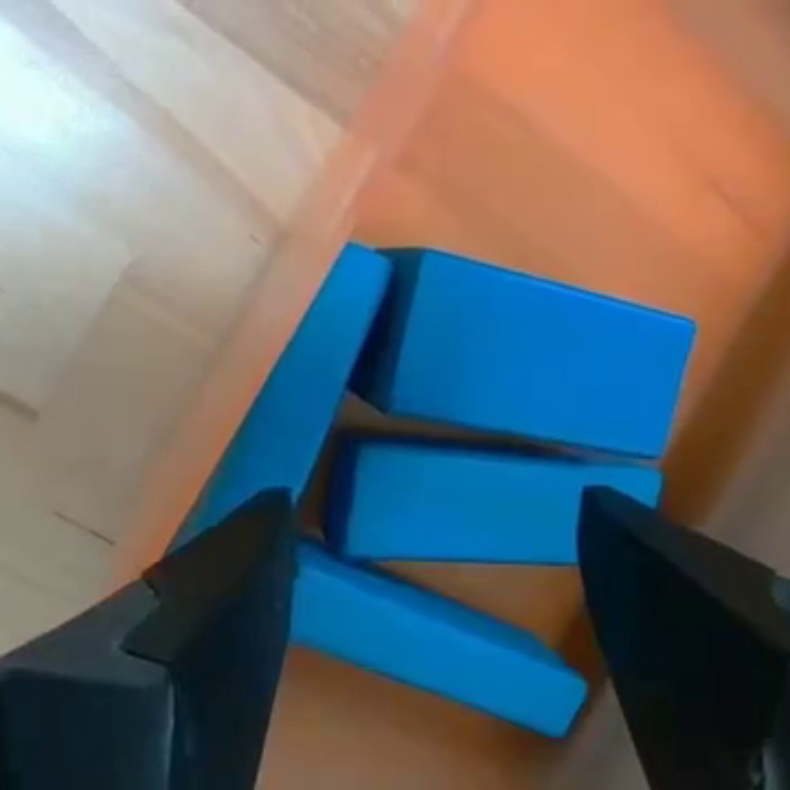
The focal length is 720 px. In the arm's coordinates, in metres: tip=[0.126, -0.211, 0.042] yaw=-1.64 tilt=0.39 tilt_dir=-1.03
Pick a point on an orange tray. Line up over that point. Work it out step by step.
Orange tray: at (619, 198)
Where the gripper would land: (366, 471)
Error right in the image ~ 0.067 m
Error up in the image ~ 0.057 m
Image right, in the arm's axes = (cos(yaw), sin(yaw)) = (cos(-1.64), sin(-1.64)) = (-0.069, -0.998)
Image up, in the arm's axes = (-sin(yaw), cos(yaw)) = (0.998, -0.069)
Move = error right * image right + error up * image up = 0.067 * (-0.069, -0.998) + 0.057 * (0.998, -0.069) = (0.052, -0.071) m
New position = tip + move = (0.126, -0.211) + (0.052, -0.071) = (0.178, -0.282) m
Distance to move = sqrt(0.052**2 + (-0.071)**2) = 0.088 m
Lined up already (within 0.02 m)? 0.088 >= 0.02, so no
